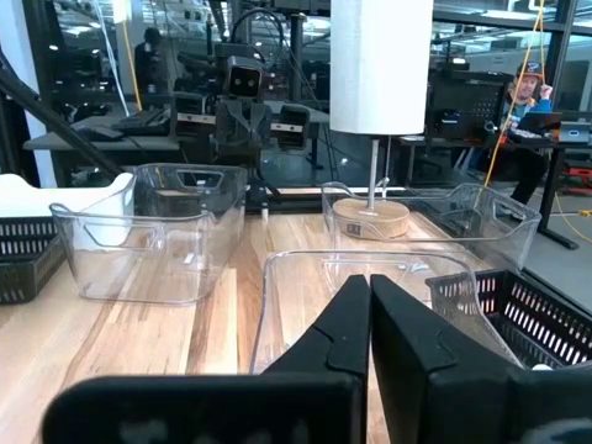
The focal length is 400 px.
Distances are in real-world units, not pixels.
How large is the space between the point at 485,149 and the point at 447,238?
2.39 m

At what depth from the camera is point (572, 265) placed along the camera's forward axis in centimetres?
271.4

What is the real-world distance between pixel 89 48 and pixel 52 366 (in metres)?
3.80

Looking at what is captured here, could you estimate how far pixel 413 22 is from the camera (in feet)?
1.86

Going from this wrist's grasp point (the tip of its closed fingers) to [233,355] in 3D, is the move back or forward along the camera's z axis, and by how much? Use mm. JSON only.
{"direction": "forward", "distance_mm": 272}

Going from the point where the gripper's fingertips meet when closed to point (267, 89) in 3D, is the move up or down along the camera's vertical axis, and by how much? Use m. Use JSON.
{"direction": "up", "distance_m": 0.212}

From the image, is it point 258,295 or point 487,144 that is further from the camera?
point 487,144

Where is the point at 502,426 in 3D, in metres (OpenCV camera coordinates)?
(0.020, 0.020, 0.036)

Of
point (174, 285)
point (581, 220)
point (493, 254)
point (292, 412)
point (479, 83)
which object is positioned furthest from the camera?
point (581, 220)

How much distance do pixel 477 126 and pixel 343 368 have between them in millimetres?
2796

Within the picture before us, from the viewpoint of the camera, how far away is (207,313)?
0.45 meters

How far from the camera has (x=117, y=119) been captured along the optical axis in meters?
1.37

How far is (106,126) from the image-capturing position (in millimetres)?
1211

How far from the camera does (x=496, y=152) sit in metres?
2.81

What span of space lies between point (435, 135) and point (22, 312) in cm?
244.5

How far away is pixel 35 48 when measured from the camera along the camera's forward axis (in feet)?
10.94

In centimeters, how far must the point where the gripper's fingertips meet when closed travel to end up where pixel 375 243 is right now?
55.1

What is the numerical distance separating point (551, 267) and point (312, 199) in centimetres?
260.4

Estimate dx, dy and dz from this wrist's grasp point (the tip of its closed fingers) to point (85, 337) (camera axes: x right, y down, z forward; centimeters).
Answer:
(-22.5, 9.4, 30.0)

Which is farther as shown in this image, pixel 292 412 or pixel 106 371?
pixel 106 371

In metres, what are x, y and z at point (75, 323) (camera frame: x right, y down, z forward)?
(-0.225, 0.104, 0.428)

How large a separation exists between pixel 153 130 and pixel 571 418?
1.28 meters

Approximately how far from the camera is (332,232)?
67.0 centimetres

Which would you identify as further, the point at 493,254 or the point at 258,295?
the point at 493,254

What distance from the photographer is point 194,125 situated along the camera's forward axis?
0.57 metres

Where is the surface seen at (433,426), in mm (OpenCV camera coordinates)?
(20, 29, 55)

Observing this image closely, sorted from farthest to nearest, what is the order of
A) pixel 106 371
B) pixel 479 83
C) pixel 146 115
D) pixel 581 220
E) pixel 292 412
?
pixel 581 220
pixel 479 83
pixel 146 115
pixel 106 371
pixel 292 412
